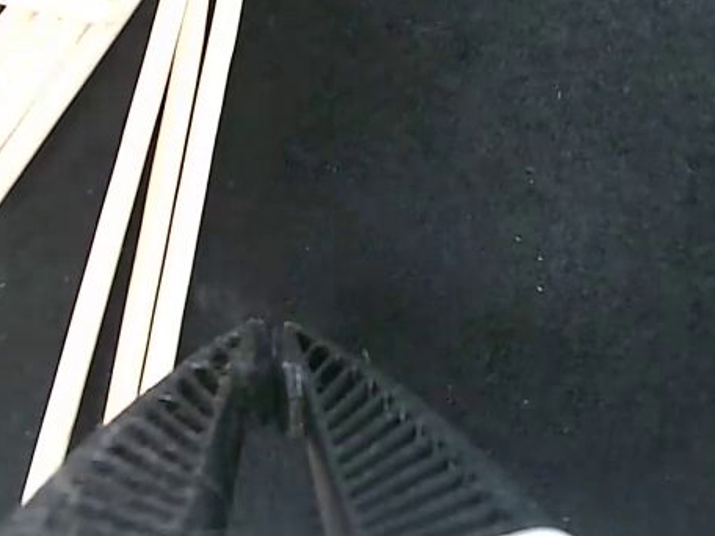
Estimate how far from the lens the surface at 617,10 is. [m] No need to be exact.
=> Looks like 0.17 m.
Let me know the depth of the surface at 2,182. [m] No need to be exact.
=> The camera is 0.15 m from the surface at 2,182.
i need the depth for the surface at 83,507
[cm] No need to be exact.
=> About 9 cm from the camera.
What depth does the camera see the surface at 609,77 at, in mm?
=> The camera is 169 mm from the surface at 609,77.
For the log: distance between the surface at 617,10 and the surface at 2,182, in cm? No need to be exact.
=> Around 14 cm.
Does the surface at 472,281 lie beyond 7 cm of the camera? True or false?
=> true
